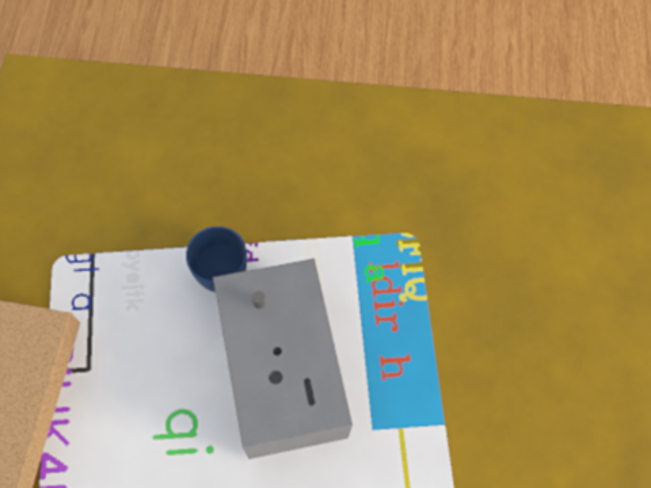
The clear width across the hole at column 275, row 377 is 9 millimetres.
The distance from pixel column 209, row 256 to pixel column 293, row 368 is 126 millimetres.
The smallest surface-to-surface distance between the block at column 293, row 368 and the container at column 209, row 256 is 6 millimetres.
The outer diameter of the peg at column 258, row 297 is 8 millimetres.
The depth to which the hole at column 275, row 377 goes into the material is 7 millimetres.
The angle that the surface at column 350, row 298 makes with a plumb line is 90°.
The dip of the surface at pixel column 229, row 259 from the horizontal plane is 0°.
